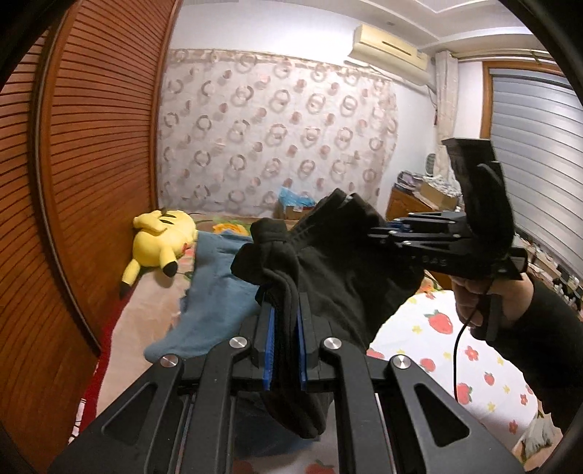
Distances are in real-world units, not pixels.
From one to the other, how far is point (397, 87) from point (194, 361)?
7.843 feet

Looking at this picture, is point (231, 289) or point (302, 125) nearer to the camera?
point (231, 289)

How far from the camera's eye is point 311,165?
184.9cm

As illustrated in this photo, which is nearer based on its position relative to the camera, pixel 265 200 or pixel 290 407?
pixel 290 407

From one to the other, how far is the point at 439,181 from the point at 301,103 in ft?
4.526

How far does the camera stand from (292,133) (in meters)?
1.697

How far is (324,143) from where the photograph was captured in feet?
5.799

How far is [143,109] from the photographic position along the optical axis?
25.47 inches

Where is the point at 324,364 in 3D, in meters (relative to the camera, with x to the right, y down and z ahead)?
(0.014, 0.042, 0.070)

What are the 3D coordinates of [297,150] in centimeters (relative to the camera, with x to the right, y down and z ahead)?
(9.9, -78.5, 177.4)

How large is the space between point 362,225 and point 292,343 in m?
0.146

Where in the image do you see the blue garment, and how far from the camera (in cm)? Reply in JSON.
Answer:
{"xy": [215, 291], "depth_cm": 22.2}

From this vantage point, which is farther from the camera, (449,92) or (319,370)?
(449,92)

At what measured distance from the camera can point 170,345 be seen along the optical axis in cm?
17.0

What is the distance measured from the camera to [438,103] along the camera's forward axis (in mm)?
1469

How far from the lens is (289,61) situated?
1.379 meters

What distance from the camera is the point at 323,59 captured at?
139.4cm

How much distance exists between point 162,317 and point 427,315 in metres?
0.671
